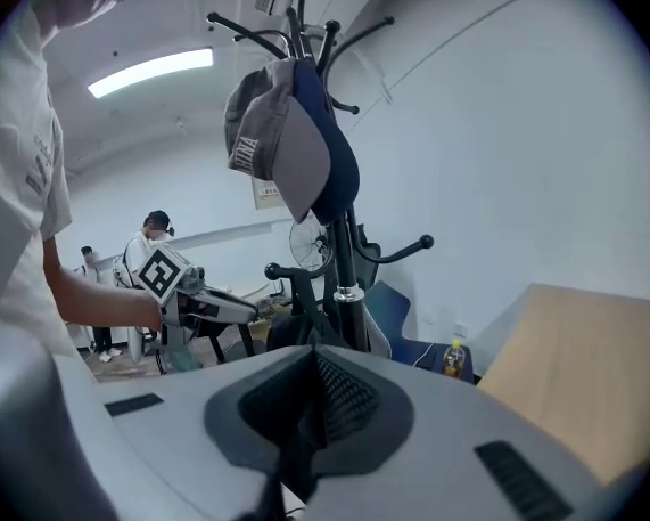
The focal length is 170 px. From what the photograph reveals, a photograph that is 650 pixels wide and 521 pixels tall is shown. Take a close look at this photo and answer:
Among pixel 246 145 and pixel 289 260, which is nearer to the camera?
pixel 246 145

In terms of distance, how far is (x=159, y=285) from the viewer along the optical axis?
0.183 meters

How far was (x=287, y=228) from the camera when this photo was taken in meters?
2.629

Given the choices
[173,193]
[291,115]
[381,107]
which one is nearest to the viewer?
[291,115]

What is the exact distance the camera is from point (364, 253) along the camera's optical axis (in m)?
0.279

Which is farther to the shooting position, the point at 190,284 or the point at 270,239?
the point at 270,239

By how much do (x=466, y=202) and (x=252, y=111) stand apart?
1136 mm

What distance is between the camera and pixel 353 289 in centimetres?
29.5

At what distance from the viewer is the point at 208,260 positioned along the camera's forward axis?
219.0cm

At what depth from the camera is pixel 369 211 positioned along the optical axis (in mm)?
1610

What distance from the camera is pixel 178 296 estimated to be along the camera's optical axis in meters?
0.197

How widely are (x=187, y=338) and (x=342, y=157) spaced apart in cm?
33.8

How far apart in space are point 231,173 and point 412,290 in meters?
2.785

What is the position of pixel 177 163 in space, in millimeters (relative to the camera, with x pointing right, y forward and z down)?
(-2169, 1842, -1449)

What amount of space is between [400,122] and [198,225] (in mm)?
2626

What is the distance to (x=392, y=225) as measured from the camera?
1.398 metres

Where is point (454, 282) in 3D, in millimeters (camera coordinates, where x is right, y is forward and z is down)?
(850, 976, 139)

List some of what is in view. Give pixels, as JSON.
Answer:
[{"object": "thin dark strap", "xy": [284, 477]}]
